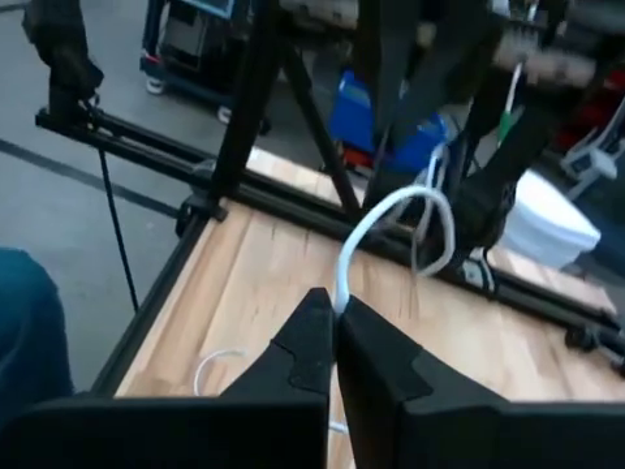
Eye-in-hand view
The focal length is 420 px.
please estimate depth for the spot at <55, 166>
Give it in m.
1.61

How far is the spot at <74, 94> from me, looking through this camera, in m?
0.55

Determine whether the spot at <313, 201> is positioned farther from the camera than the spot at <89, 223>. True or false?
false

